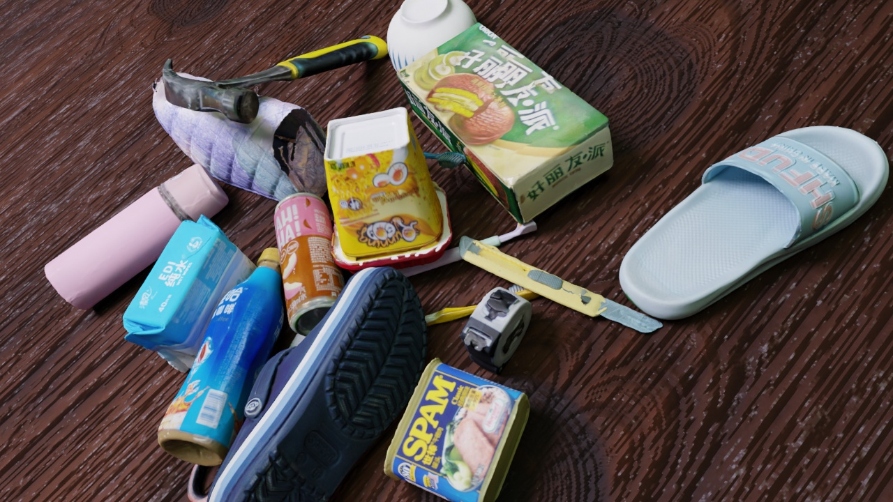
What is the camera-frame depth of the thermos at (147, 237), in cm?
72.6
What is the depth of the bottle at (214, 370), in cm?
60.2
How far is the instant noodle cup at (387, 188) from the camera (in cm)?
60.2
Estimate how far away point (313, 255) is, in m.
0.602
